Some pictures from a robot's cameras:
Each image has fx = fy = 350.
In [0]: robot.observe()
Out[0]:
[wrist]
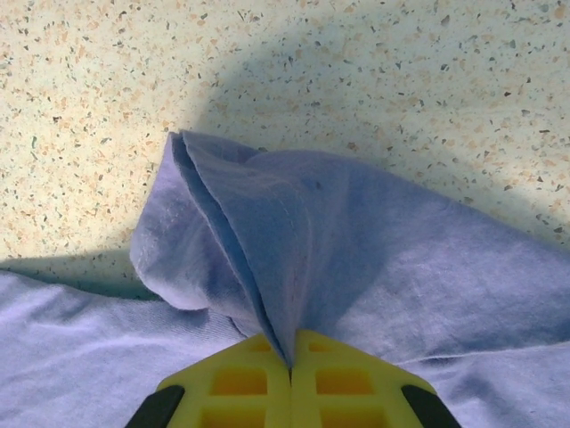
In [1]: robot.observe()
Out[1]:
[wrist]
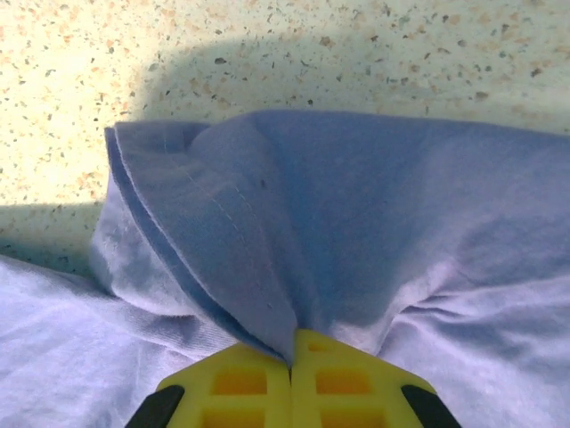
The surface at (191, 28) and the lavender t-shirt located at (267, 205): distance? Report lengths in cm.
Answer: 7.5 centimetres
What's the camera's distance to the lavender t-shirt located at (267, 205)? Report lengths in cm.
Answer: 11.5 centimetres
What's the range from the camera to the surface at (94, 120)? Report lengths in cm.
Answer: 14.8 centimetres
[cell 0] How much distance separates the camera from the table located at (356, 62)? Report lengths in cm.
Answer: 14.7 centimetres
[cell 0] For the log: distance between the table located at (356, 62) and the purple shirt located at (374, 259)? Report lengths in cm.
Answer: 8.3 centimetres
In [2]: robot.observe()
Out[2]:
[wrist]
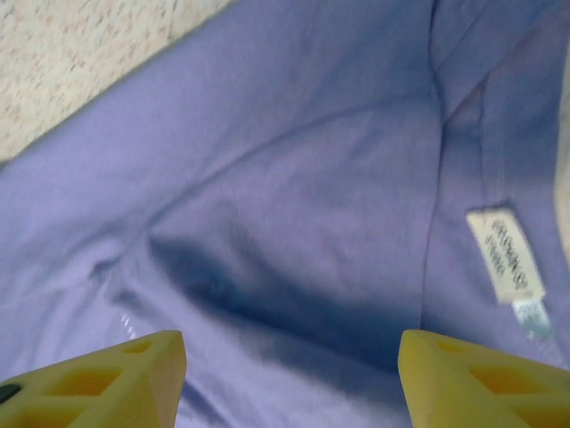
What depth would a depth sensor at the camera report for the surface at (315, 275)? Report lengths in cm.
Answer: 17.4 centimetres
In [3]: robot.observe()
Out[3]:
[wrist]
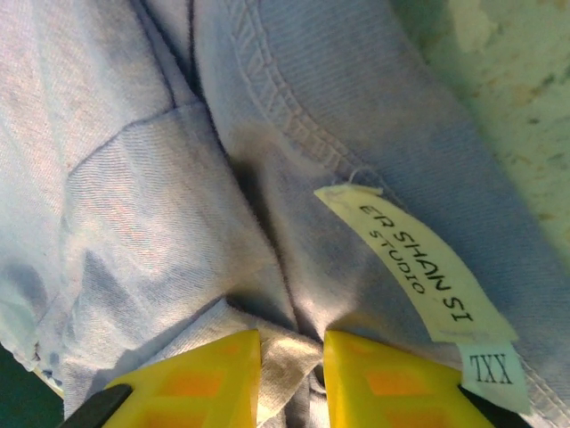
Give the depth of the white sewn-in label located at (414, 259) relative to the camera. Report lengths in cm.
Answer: 6.3 centimetres
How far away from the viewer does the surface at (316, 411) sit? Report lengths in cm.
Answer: 10.7 centimetres
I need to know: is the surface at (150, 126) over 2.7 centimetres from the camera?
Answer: yep
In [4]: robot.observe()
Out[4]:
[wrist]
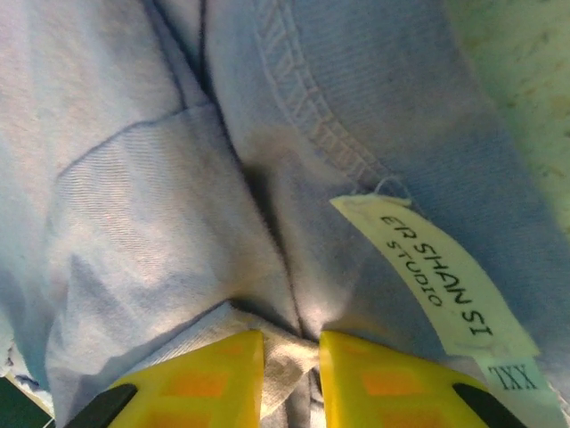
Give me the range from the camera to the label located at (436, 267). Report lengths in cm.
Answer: 6.0 centimetres
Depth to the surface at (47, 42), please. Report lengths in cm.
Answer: 6.5 centimetres
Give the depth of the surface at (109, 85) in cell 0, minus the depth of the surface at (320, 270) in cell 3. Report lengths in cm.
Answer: 9.1 centimetres
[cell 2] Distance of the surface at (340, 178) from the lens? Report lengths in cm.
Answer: 15.9 centimetres
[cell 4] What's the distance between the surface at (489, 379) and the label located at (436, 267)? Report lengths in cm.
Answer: 2.8 centimetres
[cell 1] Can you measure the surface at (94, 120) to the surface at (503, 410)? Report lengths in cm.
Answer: 19.6 centimetres
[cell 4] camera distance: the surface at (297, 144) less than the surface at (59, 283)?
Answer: yep
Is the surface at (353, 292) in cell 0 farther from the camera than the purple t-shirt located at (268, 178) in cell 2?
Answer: nope
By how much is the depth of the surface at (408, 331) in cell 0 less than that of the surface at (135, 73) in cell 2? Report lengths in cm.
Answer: 5.0 centimetres
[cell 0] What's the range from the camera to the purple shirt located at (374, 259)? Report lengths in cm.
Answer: 14.2 centimetres
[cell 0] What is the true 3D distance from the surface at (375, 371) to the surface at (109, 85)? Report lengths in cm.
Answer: 17.4 centimetres
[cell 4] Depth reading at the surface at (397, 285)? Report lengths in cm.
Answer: 7.0 centimetres
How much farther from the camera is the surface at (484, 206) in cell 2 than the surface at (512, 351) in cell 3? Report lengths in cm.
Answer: 7.7 centimetres
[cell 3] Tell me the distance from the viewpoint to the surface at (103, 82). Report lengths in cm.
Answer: 6.6 centimetres
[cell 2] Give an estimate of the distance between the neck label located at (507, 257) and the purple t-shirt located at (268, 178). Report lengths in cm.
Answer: 10.9 centimetres
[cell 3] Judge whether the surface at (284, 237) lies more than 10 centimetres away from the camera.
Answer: nope
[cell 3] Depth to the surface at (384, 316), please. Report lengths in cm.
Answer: 7.7 centimetres
